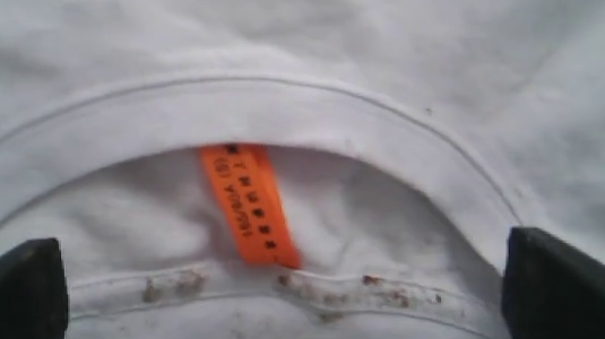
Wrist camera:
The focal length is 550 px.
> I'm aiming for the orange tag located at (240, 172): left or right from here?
left
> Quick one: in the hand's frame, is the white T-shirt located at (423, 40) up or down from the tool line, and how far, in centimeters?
up by 3.8
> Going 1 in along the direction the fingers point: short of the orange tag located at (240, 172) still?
yes
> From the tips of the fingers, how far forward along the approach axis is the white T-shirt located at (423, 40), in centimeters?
5.9
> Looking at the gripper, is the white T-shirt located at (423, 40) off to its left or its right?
right
